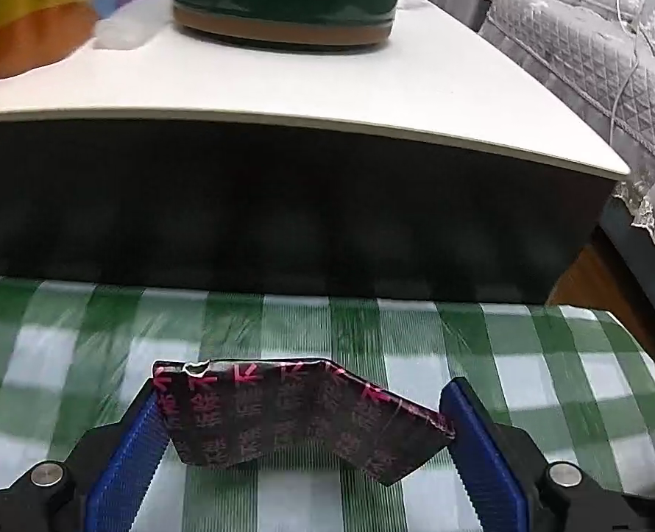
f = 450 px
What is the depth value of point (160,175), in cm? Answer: The camera is 17.5 centimetres from point (160,175).
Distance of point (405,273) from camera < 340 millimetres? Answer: Yes
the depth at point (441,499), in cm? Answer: Looks like 16.5 centimetres.
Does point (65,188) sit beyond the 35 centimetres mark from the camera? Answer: No
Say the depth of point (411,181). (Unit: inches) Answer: Roughly 7.4 inches from the viewpoint.
